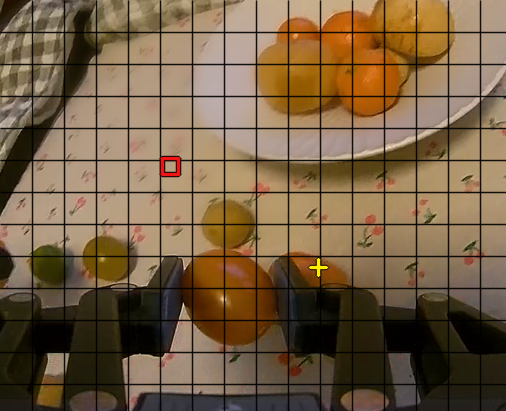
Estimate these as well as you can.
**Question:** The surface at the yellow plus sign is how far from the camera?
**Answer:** About 19.5 cm

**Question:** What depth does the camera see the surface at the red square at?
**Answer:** About 32.5 cm

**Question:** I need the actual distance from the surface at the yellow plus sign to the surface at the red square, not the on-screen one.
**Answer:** About 16.6 cm

